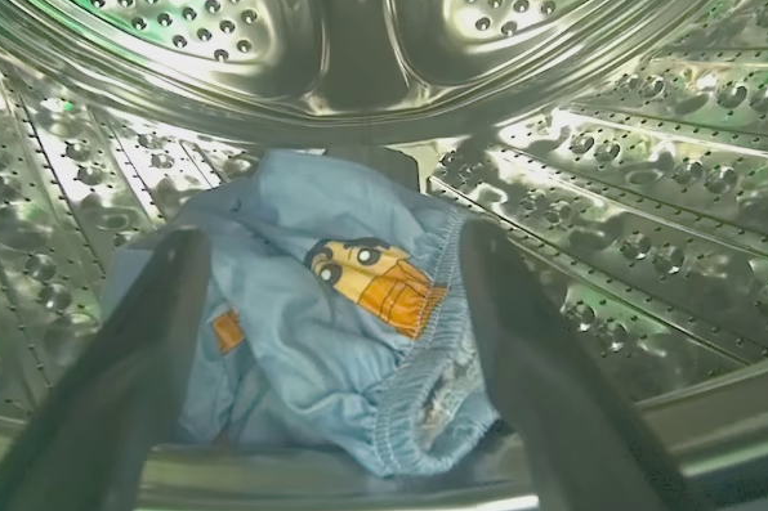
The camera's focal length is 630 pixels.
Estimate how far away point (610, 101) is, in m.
0.355
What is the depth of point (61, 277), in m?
0.300
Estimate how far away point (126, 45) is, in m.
0.391
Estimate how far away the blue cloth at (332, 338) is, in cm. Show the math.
Actual size ≈ 9.8 cm
Endpoints: (322, 157), (338, 445)
Size in pixels = √((338 − 322)² + (445 − 157)²) = 288 px
Depth = focal length × actual size / size in pixels = 630 × 9.8 / 288 = 21.4 cm
